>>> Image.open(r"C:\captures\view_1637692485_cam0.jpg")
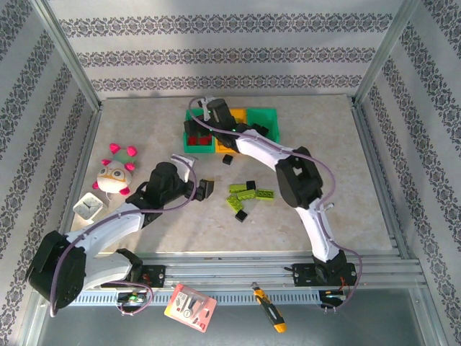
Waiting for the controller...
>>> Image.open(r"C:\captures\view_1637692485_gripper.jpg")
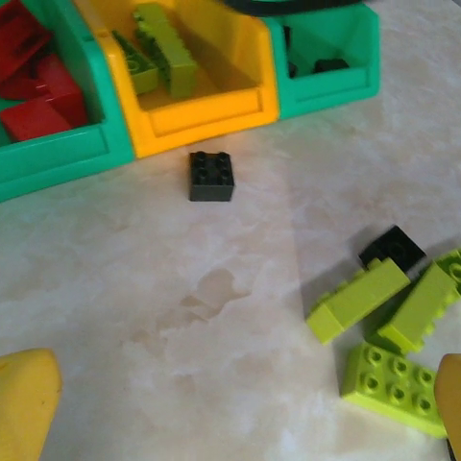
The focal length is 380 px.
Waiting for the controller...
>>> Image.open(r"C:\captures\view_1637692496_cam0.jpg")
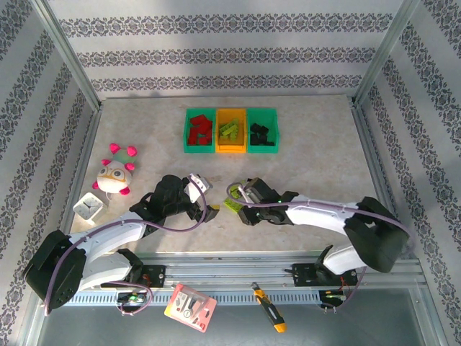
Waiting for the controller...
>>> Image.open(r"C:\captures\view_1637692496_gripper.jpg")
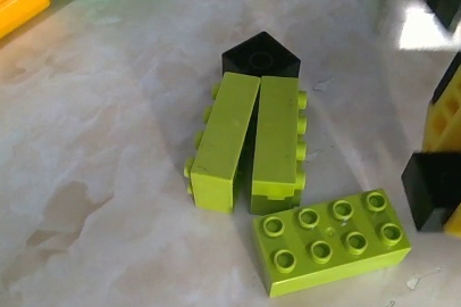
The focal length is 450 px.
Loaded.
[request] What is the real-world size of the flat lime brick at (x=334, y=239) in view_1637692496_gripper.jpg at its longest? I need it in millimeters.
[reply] around 64 mm
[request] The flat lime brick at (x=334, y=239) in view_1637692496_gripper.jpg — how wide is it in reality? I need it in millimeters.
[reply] around 34 mm
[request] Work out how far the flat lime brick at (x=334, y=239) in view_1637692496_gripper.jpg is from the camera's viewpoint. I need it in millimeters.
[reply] around 193 mm
